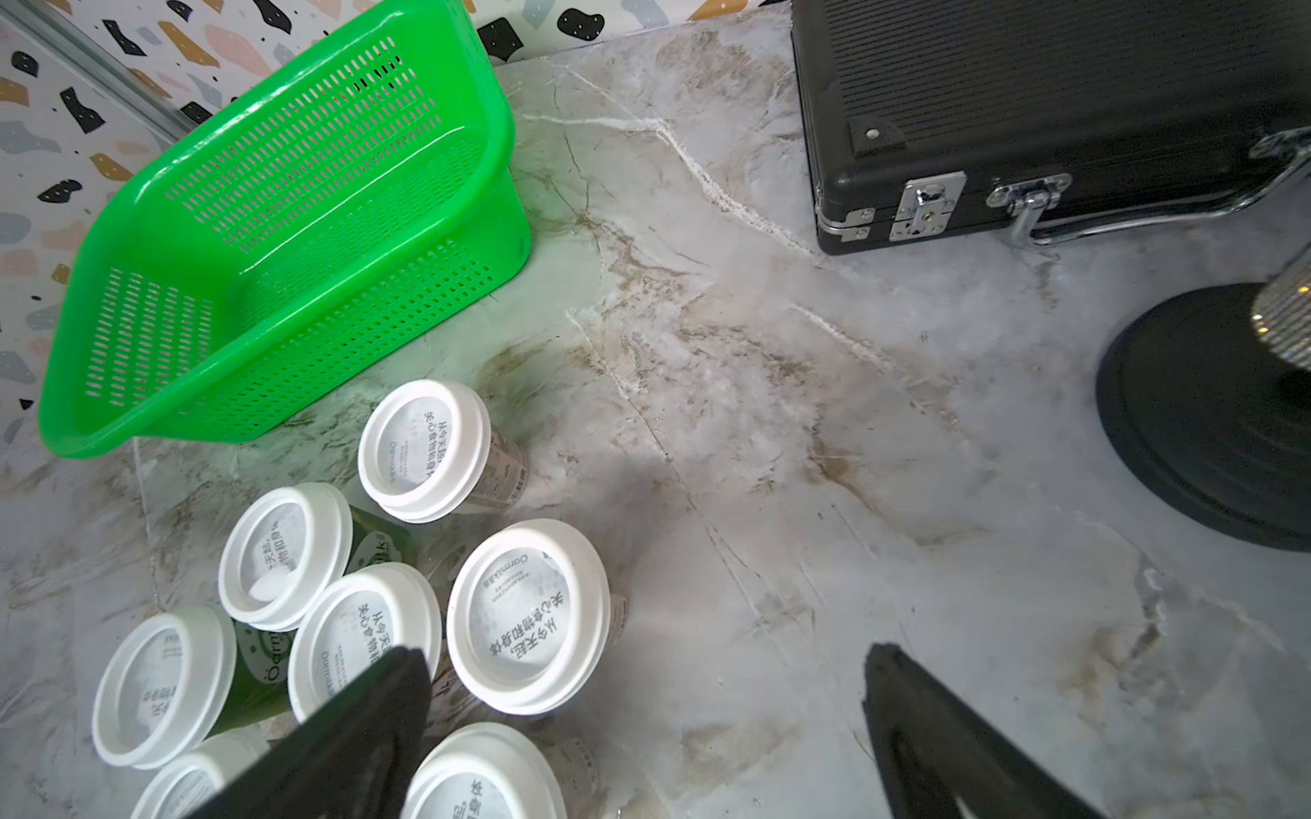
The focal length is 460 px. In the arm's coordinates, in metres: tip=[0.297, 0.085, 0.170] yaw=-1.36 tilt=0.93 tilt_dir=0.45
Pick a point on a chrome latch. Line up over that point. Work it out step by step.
Chrome latch: pixel (931, 194)
Spot straight below the gripper: (740, 648)
Offset right in the image: about 0.118 m
Offset up in the image: about 0.197 m
Image right, in the arm's axes = (cos(yaw), sin(yaw)) = (cos(-1.36), sin(-1.36)) = (0.209, -0.978)
Image up, in the arm's axes = (-sin(yaw), cos(yaw)) = (0.978, 0.209)
Move = offset right * image right + offset up * image up = 0.118 * (0.209, -0.978) + 0.197 * (0.978, 0.209) = (0.217, -0.074) m
Target = tip + move = (0.297, 0.085) + (0.217, -0.074) = (0.514, 0.011) m
Length of the move = sqrt(0.217^2 + (-0.074)^2) = 0.229 m
Lined up already (within 0.02 m)? 0.229 >= 0.02, so no
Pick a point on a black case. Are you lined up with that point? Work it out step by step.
Black case: pixel (1135, 109)
Spot straight below the gripper: (740, 648)
Offset right in the image: about 0.197 m
Offset up in the image: about 0.205 m
Image right, in the arm's axes = (cos(yaw), sin(yaw)) = (cos(-1.36), sin(-1.36)) = (0.209, -0.978)
Image up, in the arm's axes = (-sin(yaw), cos(yaw)) = (0.978, 0.209)
Move = offset right * image right + offset up * image up = 0.197 * (0.209, -0.978) + 0.205 * (0.978, 0.209) = (0.242, -0.150) m
Target = tip + move = (0.297, 0.085) + (0.242, -0.150) = (0.539, -0.065) m
Length of the move = sqrt(0.242^2 + (-0.150)^2) = 0.285 m
Lined up (within 0.02 m)? 0.285 >= 0.02, so no
